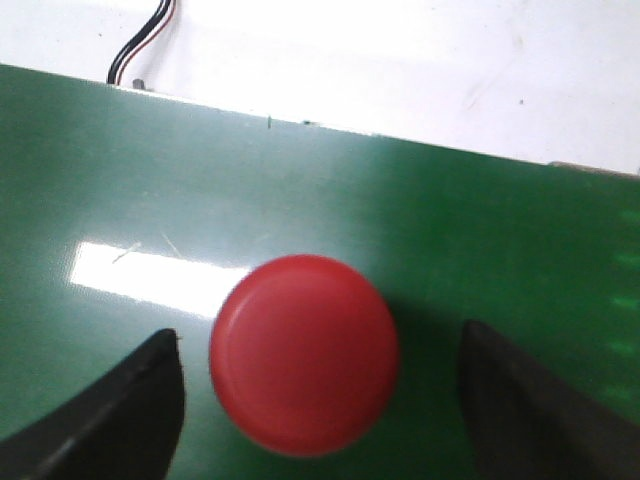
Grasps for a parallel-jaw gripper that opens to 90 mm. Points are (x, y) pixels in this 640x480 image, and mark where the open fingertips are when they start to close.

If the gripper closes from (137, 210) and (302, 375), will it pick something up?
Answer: No

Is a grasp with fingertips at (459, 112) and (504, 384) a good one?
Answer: No

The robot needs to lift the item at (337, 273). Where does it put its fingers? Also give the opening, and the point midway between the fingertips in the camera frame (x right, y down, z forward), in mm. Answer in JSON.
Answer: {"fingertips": [[225, 258], [396, 436]], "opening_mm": 64, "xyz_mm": [-2, 30, 130]}

